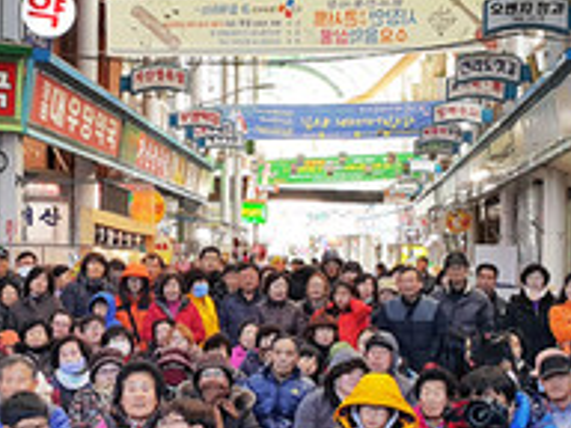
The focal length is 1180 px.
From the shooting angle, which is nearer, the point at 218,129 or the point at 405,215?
the point at 218,129

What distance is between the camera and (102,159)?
2220 centimetres

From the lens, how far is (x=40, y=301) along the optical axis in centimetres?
1152

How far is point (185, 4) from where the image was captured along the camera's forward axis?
18154 millimetres

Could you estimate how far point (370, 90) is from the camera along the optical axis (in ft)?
219

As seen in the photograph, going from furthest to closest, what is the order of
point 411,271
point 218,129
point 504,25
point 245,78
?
point 245,78
point 218,129
point 504,25
point 411,271

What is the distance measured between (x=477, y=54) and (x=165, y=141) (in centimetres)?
1182

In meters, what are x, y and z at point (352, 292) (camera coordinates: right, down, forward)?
(0.70, 0.86, 13.02)

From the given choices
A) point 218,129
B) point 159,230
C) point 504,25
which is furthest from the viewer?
point 159,230

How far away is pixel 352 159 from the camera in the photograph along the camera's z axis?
51301mm

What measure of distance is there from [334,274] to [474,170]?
18601mm

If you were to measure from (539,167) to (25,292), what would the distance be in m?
13.2

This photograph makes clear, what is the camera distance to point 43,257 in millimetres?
17199

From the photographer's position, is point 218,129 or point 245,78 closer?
point 218,129

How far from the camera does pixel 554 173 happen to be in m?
24.0

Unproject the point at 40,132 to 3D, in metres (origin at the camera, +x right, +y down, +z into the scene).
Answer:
(-3.53, -1.18, 16.71)

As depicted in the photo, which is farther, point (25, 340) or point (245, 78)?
point (245, 78)

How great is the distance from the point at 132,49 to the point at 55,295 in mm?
6627

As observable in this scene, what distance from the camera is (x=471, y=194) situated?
116 feet

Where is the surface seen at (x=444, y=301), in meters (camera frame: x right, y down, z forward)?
(1.50, 0.85, 11.66)

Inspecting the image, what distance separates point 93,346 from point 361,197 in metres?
64.8

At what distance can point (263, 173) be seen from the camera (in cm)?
5547

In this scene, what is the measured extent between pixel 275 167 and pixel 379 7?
35244 millimetres
